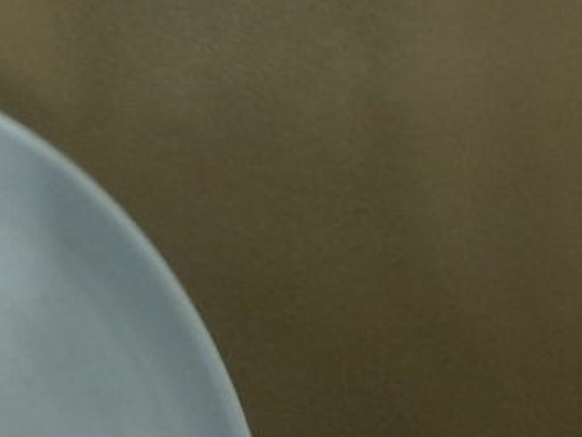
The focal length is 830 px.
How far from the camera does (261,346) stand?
19.3 cm

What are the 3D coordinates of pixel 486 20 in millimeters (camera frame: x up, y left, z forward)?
(49, -48, 208)

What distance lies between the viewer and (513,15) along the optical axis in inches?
8.21

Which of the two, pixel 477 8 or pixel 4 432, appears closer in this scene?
pixel 4 432

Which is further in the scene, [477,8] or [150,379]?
[477,8]

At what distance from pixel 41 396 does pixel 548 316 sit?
11.7cm

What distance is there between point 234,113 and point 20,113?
5.2 cm

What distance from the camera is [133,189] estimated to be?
195 mm

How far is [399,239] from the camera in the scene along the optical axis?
0.199 metres

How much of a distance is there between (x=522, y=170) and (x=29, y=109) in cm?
11.9

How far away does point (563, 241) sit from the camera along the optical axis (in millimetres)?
202

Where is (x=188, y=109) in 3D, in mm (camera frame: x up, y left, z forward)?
(26, 25, 198)

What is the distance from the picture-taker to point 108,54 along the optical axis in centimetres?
19.9

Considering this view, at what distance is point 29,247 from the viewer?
18.3cm

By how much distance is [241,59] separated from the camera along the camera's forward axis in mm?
202

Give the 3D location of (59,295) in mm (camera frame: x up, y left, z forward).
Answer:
(-17, 52, 184)

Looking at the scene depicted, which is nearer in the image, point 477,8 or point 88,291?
point 88,291

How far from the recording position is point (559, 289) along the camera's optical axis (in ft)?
0.656

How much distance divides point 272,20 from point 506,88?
0.059m

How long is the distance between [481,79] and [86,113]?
0.317ft

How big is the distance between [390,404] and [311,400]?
17mm
